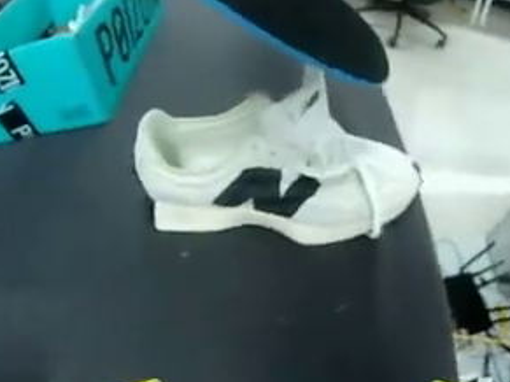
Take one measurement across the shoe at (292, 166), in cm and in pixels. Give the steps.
Physical span: about 24.0 cm
Edges: (155, 202), (382, 143)
Span in the image = sqrt((382 - 155)^2 + (202 - 143)^2) = 235 px
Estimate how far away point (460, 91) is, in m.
1.82
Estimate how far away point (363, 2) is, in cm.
225.5
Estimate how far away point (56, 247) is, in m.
0.36
